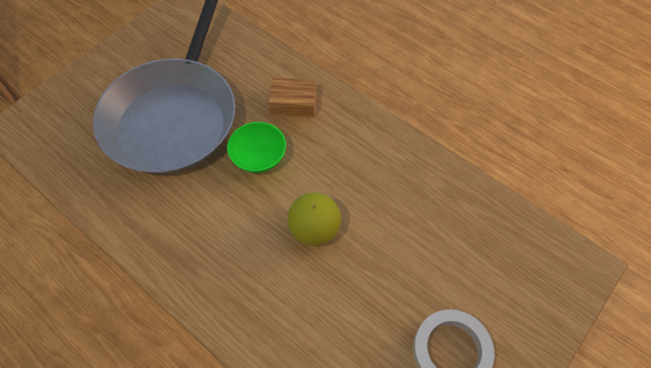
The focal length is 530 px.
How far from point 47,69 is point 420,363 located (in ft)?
5.471

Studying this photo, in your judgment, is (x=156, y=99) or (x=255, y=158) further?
(x=156, y=99)

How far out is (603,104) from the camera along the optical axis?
1763 mm

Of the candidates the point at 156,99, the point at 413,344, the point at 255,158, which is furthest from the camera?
the point at 156,99

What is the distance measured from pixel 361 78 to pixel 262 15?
1.506ft

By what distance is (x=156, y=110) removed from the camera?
96.2 centimetres

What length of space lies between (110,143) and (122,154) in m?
0.027

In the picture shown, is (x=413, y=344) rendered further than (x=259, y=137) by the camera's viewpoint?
No

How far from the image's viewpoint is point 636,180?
1.623m

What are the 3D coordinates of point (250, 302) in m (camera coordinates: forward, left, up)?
(0.795, 0.112, -0.177)

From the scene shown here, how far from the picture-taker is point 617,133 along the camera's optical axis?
1707 mm

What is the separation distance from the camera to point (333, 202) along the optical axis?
0.809 m

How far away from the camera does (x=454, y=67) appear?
184.0cm

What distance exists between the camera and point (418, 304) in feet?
2.607

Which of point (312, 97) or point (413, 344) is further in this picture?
point (312, 97)

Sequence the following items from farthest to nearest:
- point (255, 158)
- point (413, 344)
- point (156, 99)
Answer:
1. point (156, 99)
2. point (255, 158)
3. point (413, 344)

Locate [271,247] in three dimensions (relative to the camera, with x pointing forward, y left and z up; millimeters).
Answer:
(838, 85, -100)

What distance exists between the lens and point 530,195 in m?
1.597

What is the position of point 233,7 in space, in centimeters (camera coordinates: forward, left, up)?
(197.6, 34.0, 65.6)

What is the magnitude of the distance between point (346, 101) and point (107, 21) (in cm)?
134.2

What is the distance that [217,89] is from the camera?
0.962 m

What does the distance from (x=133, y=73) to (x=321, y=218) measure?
1.496ft

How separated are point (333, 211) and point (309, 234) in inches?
1.99
